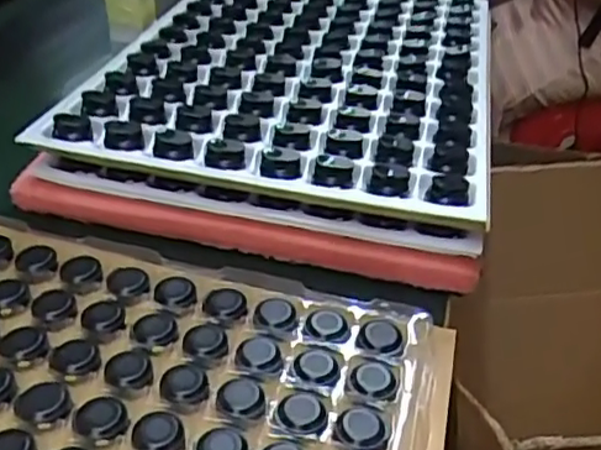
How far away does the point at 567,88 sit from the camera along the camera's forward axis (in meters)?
1.349

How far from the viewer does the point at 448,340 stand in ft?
1.586

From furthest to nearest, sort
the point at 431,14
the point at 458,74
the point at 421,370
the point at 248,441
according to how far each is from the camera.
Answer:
the point at 431,14
the point at 458,74
the point at 421,370
the point at 248,441

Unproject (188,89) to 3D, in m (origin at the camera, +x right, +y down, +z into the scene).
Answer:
(-0.099, -0.119, 0.616)

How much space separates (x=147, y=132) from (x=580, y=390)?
0.749 m

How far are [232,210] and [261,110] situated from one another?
10.3 centimetres

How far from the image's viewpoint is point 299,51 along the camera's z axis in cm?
69.6

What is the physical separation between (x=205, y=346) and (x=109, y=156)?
175mm

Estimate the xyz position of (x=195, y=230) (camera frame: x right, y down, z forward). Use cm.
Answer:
(-8.1, 0.4, 54.4)

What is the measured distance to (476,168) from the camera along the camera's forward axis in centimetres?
53.8

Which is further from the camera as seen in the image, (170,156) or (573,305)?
(573,305)

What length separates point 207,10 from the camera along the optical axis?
771 mm

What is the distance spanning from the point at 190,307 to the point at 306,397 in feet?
0.360

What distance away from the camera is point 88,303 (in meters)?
0.484

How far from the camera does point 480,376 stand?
97.4cm

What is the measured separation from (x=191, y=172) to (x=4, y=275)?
0.152 meters

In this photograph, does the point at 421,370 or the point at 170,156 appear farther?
the point at 170,156

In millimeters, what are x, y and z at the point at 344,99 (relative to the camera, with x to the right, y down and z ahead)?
(39, -110, 619)

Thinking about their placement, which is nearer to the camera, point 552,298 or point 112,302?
point 112,302

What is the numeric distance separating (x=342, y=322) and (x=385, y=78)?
0.274 metres

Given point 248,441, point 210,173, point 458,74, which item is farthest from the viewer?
point 458,74

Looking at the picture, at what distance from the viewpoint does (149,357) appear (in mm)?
449

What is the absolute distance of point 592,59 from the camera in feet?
4.205
